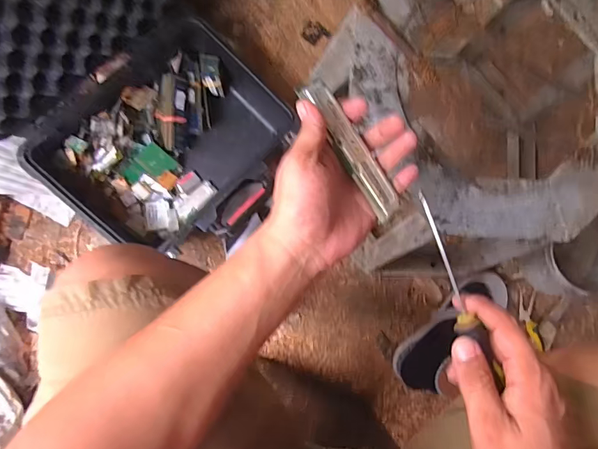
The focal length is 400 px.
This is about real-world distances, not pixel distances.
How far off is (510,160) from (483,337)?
0.672 m

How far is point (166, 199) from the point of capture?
76.2 centimetres

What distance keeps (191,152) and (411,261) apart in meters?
0.477

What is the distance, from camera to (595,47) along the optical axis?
0.488 m

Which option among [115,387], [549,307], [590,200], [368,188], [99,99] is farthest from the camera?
[549,307]

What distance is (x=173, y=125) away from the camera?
753 millimetres

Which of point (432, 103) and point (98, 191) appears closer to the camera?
point (98, 191)

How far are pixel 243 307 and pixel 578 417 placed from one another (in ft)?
0.945

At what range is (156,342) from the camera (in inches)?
10.60

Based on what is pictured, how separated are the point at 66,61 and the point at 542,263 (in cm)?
84.2

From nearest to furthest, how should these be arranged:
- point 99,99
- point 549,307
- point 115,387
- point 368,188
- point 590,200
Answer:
point 115,387 → point 368,188 → point 590,200 → point 99,99 → point 549,307

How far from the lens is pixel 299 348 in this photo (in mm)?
796

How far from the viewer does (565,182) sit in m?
0.469

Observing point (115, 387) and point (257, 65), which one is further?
point (257, 65)

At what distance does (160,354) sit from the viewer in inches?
10.45

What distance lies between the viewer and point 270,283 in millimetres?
289

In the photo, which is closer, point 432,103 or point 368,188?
point 368,188

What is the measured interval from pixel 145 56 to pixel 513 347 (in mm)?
710

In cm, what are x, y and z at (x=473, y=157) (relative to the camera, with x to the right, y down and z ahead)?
(37.8, -14.5, 83.4)

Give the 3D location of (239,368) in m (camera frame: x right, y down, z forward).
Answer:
(-0.039, 0.099, 0.286)

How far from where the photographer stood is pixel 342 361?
792 mm

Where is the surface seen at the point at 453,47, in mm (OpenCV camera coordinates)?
(320, -366, 803)

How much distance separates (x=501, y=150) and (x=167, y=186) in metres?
0.679
